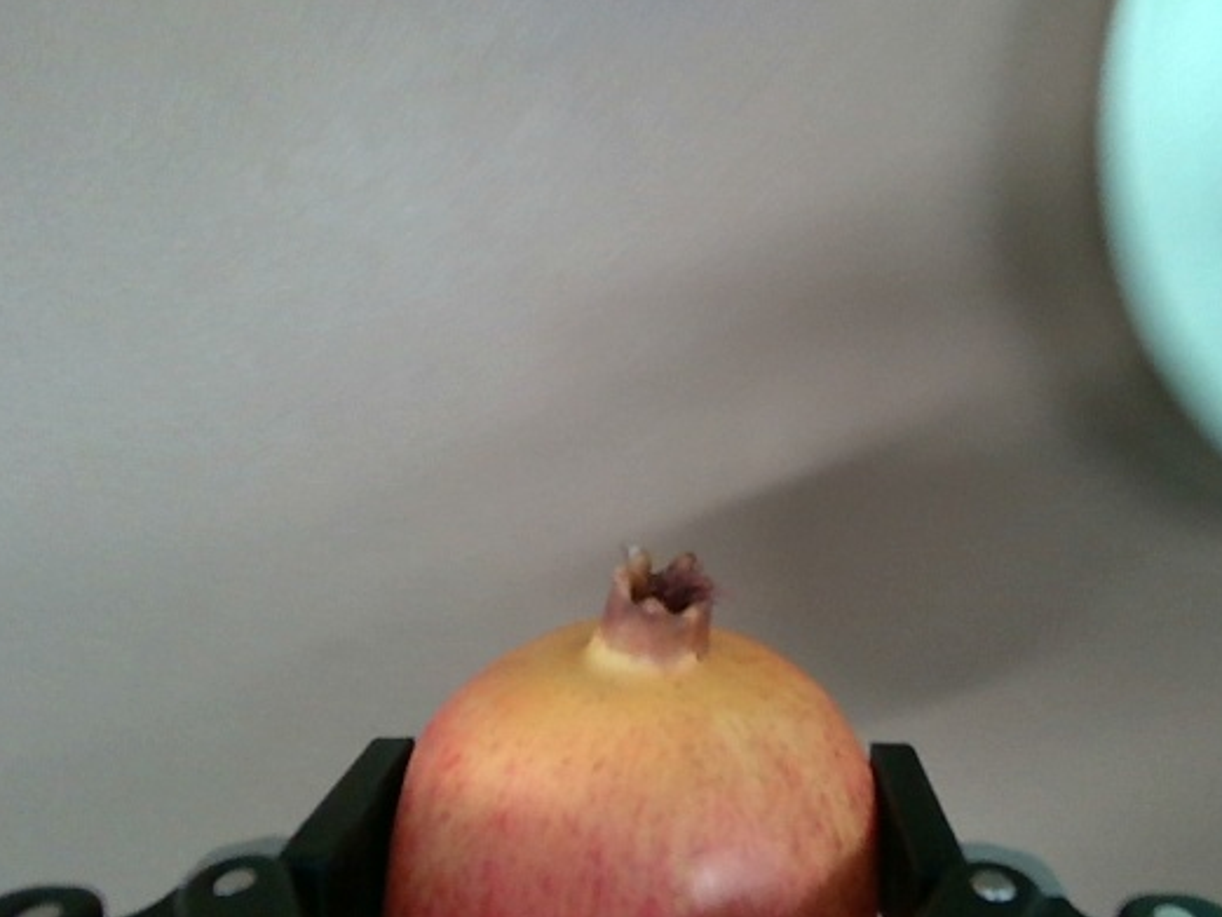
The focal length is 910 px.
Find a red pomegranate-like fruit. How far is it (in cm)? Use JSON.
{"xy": [639, 807], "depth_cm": 11.0}
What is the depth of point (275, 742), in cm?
28.4
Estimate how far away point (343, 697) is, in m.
0.280
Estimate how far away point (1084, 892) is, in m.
0.293
